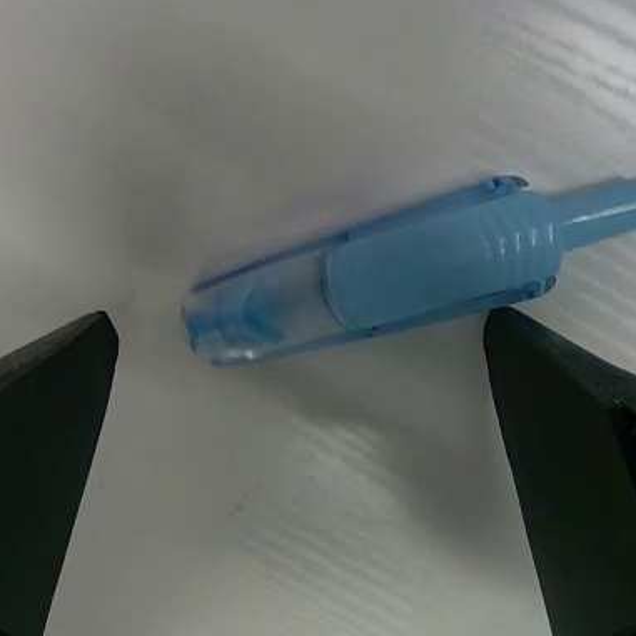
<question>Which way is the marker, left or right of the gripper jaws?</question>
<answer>right</answer>
